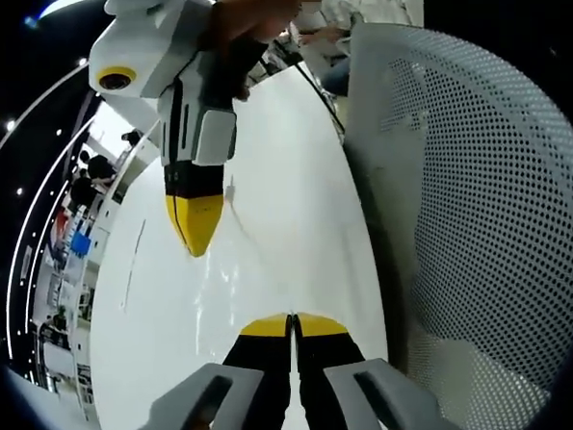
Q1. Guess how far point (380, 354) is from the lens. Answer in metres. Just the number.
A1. 0.129

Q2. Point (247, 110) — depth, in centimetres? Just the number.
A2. 51.9

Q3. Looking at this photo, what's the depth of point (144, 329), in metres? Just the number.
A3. 0.289

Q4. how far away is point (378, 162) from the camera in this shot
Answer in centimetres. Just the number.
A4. 18.9

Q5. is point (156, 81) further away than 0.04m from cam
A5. yes

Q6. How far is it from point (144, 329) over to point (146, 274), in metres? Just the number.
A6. 0.129

